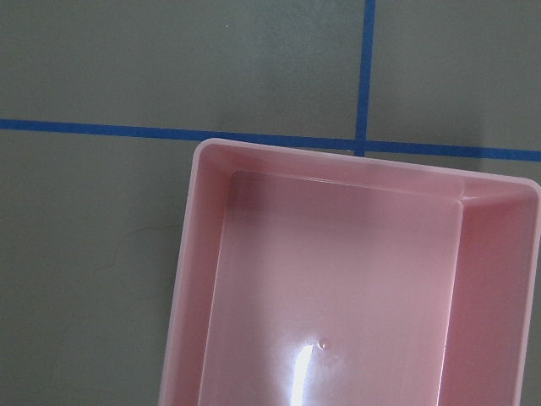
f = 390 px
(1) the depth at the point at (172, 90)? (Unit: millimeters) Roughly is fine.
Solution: approximately 388 mm
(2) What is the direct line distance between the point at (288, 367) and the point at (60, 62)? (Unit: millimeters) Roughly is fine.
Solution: approximately 378 mm
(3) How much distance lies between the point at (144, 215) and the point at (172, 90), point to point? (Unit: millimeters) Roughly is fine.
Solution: approximately 127 mm
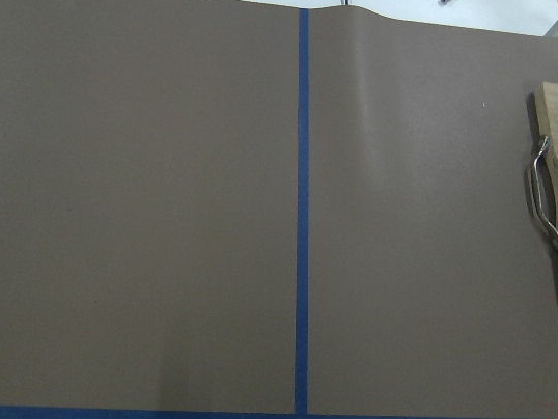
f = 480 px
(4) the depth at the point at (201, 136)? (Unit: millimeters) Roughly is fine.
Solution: approximately 437 mm
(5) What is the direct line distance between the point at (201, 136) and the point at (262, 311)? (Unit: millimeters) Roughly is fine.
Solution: approximately 166 mm
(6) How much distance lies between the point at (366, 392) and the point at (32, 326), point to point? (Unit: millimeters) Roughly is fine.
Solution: approximately 262 mm
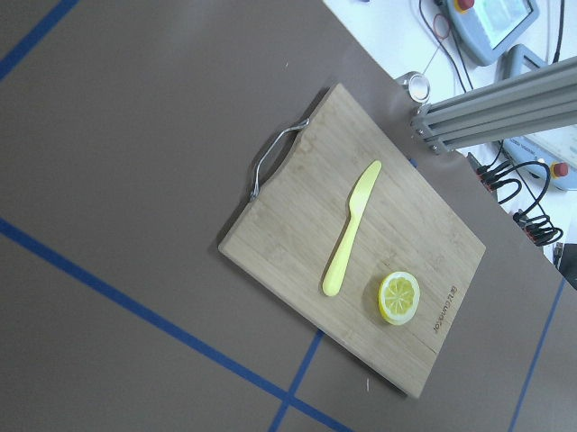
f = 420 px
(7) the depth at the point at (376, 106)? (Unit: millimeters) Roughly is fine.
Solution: approximately 567 mm
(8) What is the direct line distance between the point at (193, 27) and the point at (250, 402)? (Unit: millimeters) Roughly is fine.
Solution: approximately 405 mm
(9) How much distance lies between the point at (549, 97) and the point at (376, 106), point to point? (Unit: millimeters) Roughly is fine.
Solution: approximately 205 mm
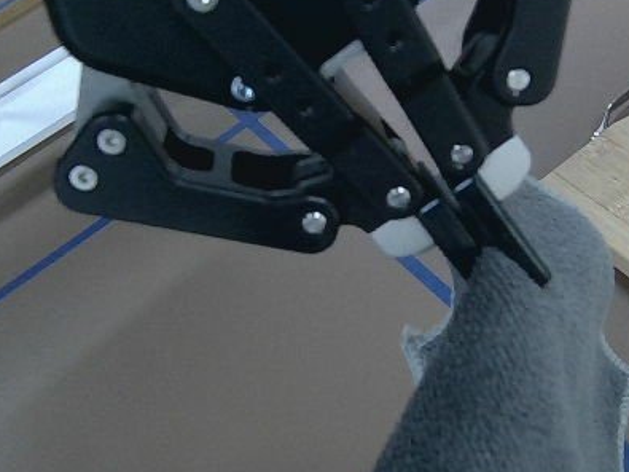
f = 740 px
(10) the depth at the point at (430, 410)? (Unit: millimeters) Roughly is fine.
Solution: approximately 154 mm
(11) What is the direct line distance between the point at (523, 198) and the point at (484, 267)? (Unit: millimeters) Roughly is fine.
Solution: approximately 31 mm
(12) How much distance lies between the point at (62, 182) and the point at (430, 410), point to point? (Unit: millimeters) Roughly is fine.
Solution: approximately 91 mm
